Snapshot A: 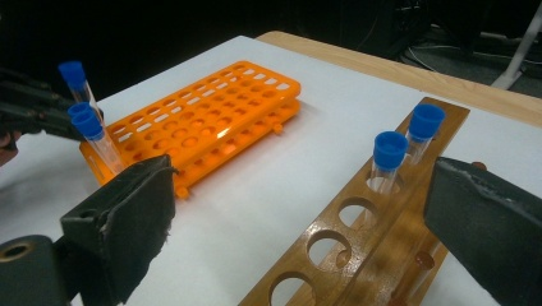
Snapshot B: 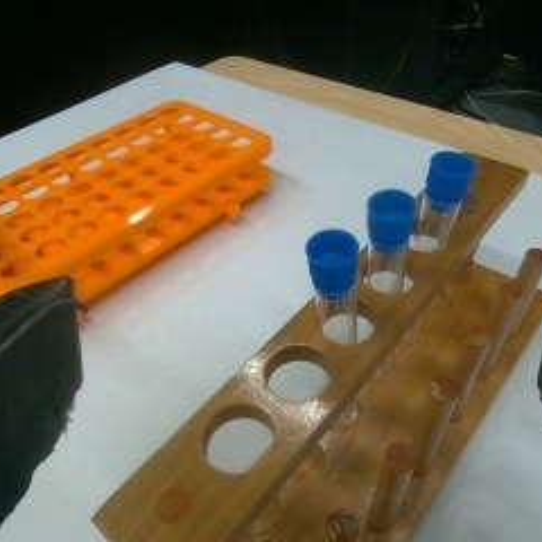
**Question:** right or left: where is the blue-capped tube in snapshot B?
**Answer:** Right.

